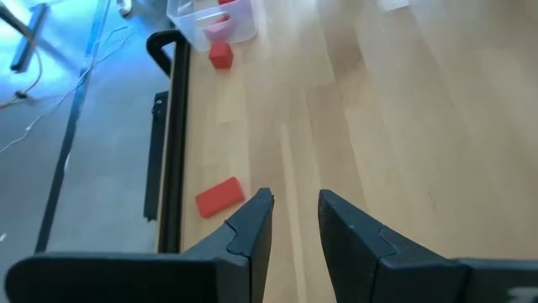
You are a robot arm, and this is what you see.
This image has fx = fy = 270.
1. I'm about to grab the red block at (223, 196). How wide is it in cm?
3.2
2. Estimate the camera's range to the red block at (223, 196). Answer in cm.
35.6
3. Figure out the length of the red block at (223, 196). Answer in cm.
6.0
